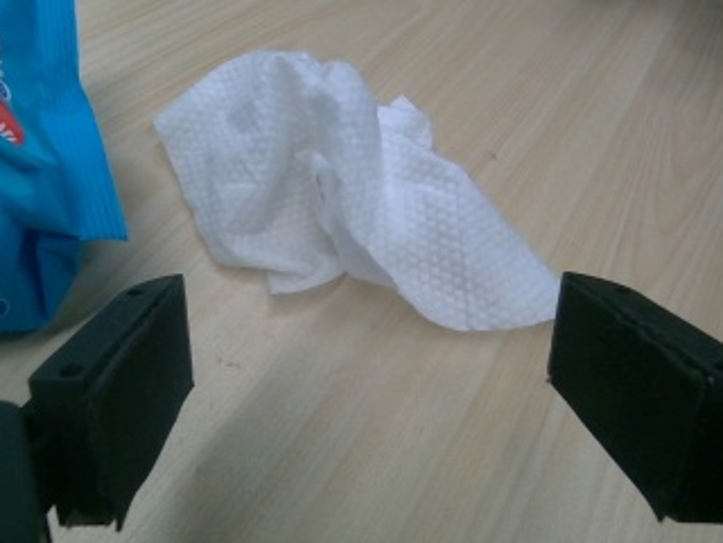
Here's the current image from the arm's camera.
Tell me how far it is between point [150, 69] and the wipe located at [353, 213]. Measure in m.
0.120 m

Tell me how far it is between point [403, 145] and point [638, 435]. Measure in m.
0.125 m

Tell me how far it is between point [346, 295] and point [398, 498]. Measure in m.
0.066 m

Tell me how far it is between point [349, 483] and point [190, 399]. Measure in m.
0.052 m

